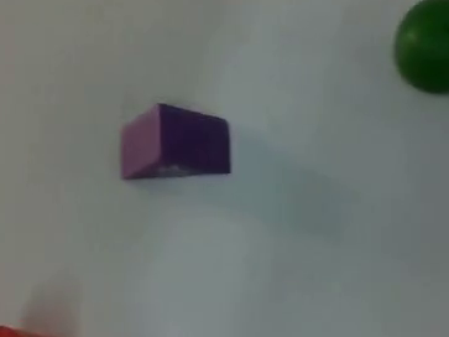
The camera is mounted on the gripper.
Prompt: If I'm looking through this camera, how far away is the green ball? [cm] Format: JSON
Response: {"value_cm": 34.3}

Prompt: How much is the width of the block? [cm] Format: JSON
Response: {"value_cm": 3.5}

Prompt: Depth estimate for the block, please. [cm] Format: JSON
Response: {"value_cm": 36.9}

